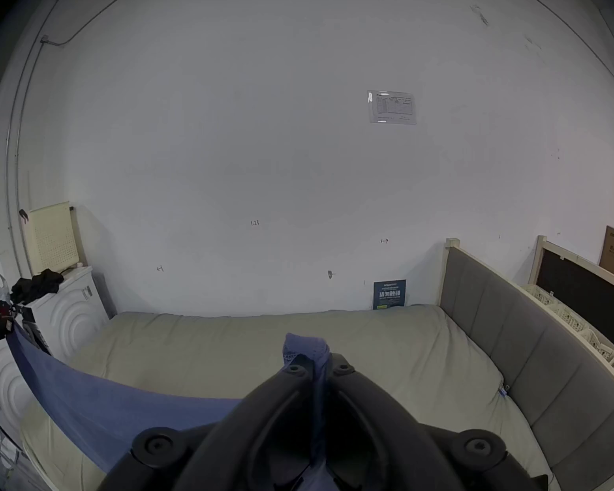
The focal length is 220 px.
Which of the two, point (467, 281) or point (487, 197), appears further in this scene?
point (487, 197)

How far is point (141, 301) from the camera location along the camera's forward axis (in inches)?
48.67

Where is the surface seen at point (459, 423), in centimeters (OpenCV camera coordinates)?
(42.2, 49.4, 39.1)

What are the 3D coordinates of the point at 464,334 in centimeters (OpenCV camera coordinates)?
(64.3, 35.6, 71.9)

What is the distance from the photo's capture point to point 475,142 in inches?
34.24

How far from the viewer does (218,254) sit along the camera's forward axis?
43.93 inches

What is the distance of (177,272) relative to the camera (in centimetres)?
115.9

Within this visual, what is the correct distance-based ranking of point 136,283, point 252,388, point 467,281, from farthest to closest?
1. point 136,283
2. point 467,281
3. point 252,388

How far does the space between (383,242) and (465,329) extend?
558mm

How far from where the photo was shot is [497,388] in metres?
0.422

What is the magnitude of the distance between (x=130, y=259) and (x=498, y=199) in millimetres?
2239

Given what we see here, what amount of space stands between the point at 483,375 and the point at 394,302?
0.658 metres

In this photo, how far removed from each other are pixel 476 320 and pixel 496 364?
203 millimetres

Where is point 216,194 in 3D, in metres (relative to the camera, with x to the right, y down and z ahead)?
(-0.448, -0.255, 1.037)

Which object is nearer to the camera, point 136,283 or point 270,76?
point 270,76

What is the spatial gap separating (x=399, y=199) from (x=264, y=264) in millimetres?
731

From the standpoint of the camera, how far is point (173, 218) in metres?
1.079

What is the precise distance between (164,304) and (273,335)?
81.1cm

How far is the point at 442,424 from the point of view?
0.409 m

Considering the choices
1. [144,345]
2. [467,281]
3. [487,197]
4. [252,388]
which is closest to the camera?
[252,388]

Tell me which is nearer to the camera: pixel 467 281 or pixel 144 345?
pixel 467 281

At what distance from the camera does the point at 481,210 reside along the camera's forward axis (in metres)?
0.961

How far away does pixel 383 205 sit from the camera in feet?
3.310
